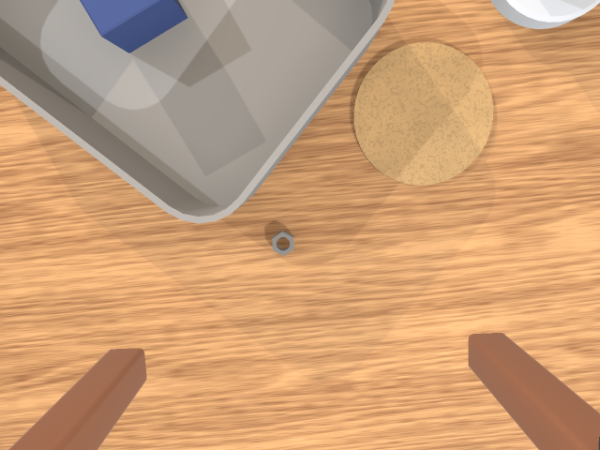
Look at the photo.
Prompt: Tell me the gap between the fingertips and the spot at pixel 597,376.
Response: About 0.346 m.

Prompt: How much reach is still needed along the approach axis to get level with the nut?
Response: About 0.216 m.

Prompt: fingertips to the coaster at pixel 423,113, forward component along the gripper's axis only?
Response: About 0.217 m.

